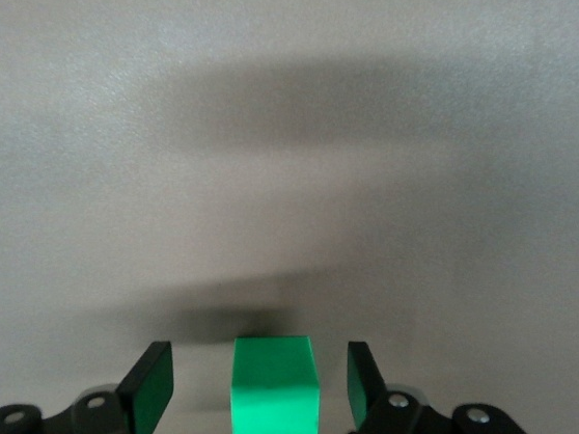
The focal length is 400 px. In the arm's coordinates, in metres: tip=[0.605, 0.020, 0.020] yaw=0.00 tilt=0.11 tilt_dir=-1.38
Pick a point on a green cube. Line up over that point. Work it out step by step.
Green cube: pixel (276, 396)
Spot straight below the gripper: (258, 375)
Gap right in the image ≈ 0.008 m
Gap up in the image ≈ 0.002 m
Image right, in the arm's axes = (cos(yaw), sin(yaw)) = (cos(0.00), sin(0.00)) = (1.000, 0.000)
Image up, in the arm's axes = (-sin(yaw), cos(yaw)) = (0.000, 1.000)
Move = gap right × image right + gap up × image up = 0.008 × (1.000, 0.000) + 0.002 × (0.000, 1.000) = (0.008, 0.002) m
Target = tip + move = (0.605, 0.020) + (0.008, 0.002) = (0.613, 0.022) m
Distance to move = √(0.008² + 0.002²) = 0.008 m
Lined up already (within 0.02 m)? 0.008 < 0.02, so yes
